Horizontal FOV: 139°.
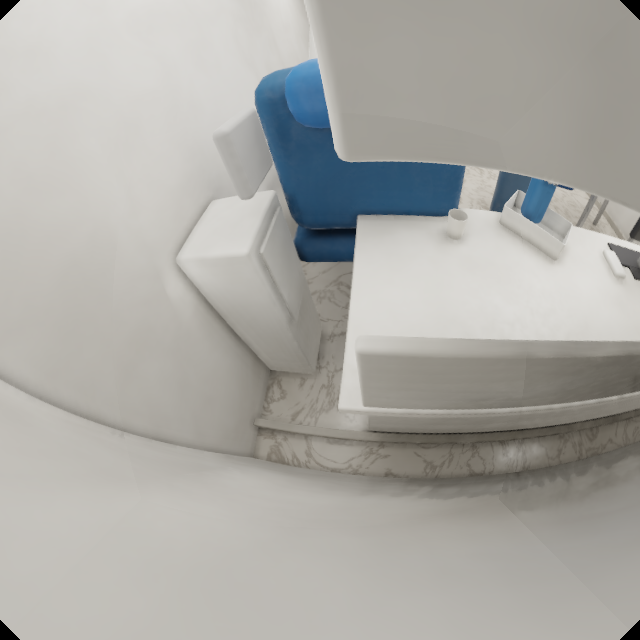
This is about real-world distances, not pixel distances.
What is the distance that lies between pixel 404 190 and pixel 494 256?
39.1 cm

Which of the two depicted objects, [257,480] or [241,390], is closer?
[257,480]

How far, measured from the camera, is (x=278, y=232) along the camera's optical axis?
0.911 meters

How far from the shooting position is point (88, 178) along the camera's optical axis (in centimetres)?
41.7

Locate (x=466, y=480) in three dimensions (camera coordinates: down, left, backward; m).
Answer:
(0.705, -0.643, -0.887)

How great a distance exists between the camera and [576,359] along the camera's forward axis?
0.231m

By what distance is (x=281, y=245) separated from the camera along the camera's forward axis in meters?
0.948

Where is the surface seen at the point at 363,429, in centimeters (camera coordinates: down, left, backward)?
(61.7, -24.5, -139.0)

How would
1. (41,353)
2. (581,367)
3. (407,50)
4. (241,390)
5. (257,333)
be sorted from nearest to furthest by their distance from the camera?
1. (407,50)
2. (581,367)
3. (41,353)
4. (257,333)
5. (241,390)

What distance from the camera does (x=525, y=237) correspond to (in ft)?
2.481

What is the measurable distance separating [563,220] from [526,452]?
1273 mm

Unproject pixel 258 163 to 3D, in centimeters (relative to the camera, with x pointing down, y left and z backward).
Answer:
(-43.5, 17.1, -63.3)

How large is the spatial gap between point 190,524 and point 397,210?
1.029 metres

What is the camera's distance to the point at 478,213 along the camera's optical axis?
87.2cm

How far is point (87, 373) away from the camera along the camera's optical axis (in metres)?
0.478

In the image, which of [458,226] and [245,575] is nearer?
[245,575]

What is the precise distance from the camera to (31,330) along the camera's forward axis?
323 mm

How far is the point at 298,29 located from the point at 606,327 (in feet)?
11.504

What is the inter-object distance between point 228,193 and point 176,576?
129.1 cm

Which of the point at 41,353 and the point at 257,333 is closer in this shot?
the point at 41,353

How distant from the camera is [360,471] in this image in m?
1.269

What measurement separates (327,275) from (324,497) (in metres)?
1.723

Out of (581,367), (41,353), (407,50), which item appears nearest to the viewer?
(407,50)
